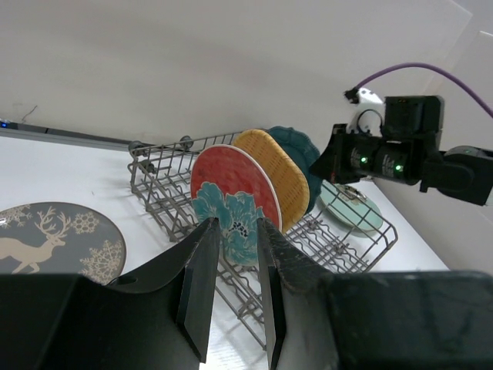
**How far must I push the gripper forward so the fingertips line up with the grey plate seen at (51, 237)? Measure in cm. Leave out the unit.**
15.3

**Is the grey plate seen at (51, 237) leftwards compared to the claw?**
yes

